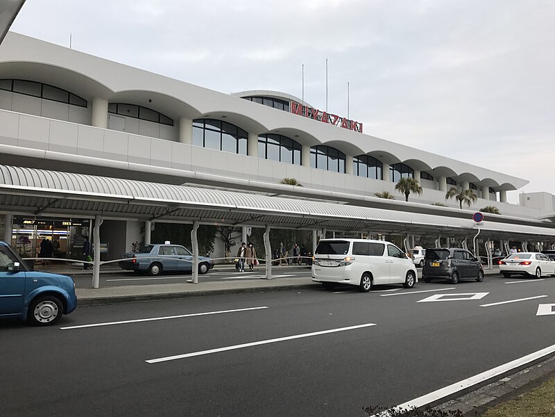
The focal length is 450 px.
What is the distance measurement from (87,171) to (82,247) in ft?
24.5

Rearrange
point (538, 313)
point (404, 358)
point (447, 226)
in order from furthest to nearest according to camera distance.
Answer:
point (447, 226) > point (538, 313) > point (404, 358)

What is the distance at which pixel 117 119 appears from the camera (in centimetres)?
3012

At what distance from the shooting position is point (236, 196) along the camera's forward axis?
1722cm

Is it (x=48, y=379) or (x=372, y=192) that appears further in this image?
(x=372, y=192)

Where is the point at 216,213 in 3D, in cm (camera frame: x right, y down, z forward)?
(-235, 17, 1731)

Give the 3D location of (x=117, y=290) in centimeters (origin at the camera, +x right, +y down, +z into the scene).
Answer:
(-498, 256, 1394)

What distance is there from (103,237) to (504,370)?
29756 mm

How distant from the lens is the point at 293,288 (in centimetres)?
1762

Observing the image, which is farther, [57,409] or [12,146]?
[12,146]

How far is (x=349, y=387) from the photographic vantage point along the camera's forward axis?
547 centimetres

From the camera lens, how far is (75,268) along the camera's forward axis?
85.8ft

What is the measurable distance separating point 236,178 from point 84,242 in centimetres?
1021

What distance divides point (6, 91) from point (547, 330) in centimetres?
2797

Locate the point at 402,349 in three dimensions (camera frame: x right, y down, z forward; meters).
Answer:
(2.07, 2.35, 7.43)

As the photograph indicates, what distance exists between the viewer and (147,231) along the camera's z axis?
2888 cm

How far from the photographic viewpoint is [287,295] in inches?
606

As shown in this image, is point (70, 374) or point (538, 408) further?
point (70, 374)

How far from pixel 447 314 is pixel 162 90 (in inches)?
947

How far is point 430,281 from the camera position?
72.9 ft

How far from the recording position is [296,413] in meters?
4.64

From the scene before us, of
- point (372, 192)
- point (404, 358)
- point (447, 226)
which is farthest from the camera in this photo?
point (372, 192)

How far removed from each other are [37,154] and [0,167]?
9849mm
